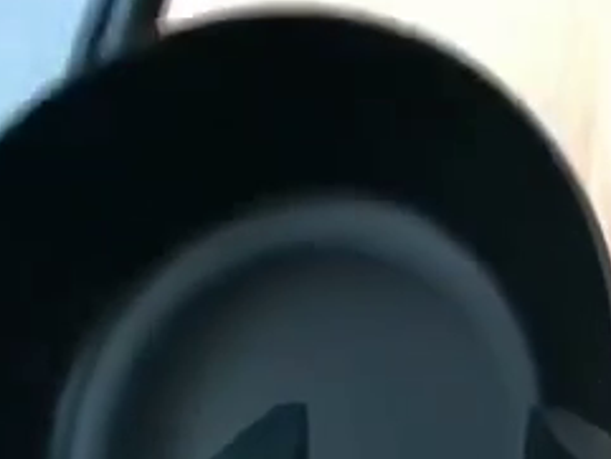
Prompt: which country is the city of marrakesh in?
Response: morocco

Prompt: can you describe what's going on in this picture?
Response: it's a blurry close-up looking into a dark, round container like a bowl or pan, with a greyish bottom. the background is pale blue in the top left and cream in the top right. dark tips, probably the gripper's, poke in along the bottom edge.

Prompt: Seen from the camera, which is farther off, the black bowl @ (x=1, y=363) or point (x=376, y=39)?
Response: black bowl @ (x=1, y=363)

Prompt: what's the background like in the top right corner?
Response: pale and cream-coloured, a bit like light wood

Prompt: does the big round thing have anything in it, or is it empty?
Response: it looks empty in the part that's in view.

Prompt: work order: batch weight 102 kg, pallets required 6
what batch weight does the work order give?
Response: the batch weight is 102 kg.

